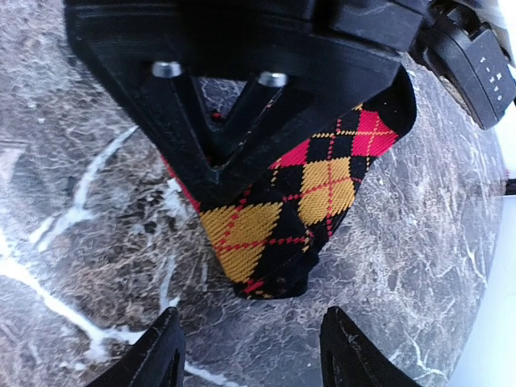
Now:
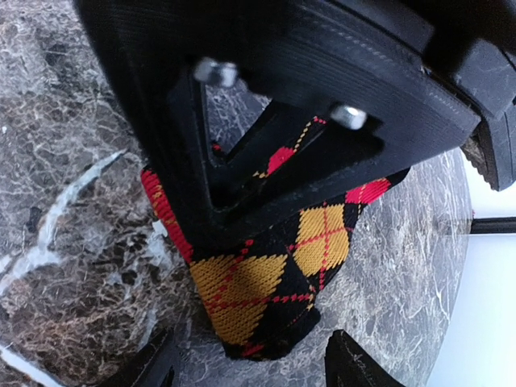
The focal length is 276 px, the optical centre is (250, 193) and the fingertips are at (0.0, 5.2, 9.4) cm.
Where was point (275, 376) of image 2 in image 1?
[292, 324]
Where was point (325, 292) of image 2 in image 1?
[338, 243]
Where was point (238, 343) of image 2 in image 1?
[241, 281]
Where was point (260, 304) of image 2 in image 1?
[259, 246]
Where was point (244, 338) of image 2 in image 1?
[246, 276]
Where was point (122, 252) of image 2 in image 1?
[143, 207]
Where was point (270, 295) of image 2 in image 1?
[267, 238]
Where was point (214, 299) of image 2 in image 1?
[220, 243]
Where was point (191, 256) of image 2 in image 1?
[199, 208]
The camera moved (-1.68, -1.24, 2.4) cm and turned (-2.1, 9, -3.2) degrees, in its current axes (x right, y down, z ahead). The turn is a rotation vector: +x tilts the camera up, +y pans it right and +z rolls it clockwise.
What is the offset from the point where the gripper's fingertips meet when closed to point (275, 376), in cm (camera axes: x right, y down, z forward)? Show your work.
In image 1: (292, 324)
Lens distortion: too large to triangulate
Estimated depth: about 12.5 cm
Right of the camera: about 1.3 cm
Down from the camera: about 9.7 cm
Offset = (right, down, depth) - fingertips = (1.3, 9.7, 12.5) - (0.0, 5.2, 9.4) = (1.3, 4.5, 3.1) cm
Between the fingers? no
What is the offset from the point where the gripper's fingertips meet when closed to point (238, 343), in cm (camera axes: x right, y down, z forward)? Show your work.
In image 1: (241, 281)
Lens distortion: too large to triangulate
Estimated depth: about 8.6 cm
Right of the camera: about -0.4 cm
Down from the camera: about 5.2 cm
Offset = (right, down, depth) - fingertips = (-0.4, 5.2, 8.6) - (0.0, 5.2, 9.4) = (-0.4, 0.0, -0.8) cm
Between the fingers? yes
